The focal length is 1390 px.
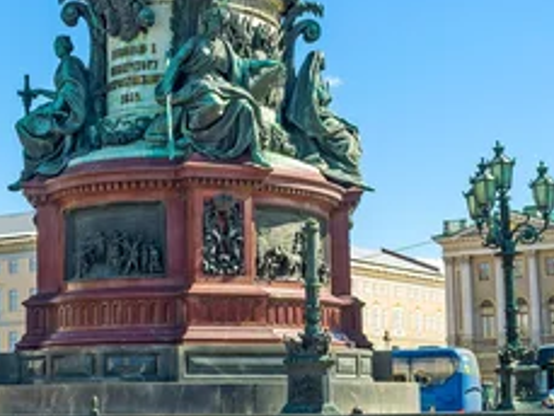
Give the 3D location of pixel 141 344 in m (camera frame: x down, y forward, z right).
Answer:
(2.37, 24.25, -2.36)

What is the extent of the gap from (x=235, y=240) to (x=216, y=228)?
1.39 ft

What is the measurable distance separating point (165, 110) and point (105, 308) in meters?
3.81

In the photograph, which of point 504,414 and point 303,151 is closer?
point 504,414

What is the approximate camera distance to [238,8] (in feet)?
90.1

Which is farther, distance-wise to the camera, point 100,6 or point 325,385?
point 100,6

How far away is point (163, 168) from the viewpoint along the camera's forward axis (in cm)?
2514

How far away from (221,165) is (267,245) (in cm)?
186

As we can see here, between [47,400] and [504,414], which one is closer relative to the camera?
[504,414]

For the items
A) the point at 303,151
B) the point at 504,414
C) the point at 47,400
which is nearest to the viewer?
the point at 504,414

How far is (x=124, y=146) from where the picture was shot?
26.1 meters

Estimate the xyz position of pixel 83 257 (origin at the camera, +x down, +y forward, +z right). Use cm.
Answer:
(93, 2592, -361)

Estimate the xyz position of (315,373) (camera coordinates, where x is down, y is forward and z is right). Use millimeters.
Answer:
(2432, 20847, 555)

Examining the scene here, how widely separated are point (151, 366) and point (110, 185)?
142 inches

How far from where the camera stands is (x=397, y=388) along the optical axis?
986 inches

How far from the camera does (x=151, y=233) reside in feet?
83.5

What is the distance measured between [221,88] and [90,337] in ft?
16.9

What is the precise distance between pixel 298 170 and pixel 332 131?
7.54 ft

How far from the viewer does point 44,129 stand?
27.5 metres

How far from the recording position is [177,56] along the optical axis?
85.6ft

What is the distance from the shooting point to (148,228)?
25.5 meters

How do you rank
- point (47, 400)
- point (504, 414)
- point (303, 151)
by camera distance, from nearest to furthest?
point (504, 414) < point (47, 400) < point (303, 151)

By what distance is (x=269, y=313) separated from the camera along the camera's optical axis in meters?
25.2
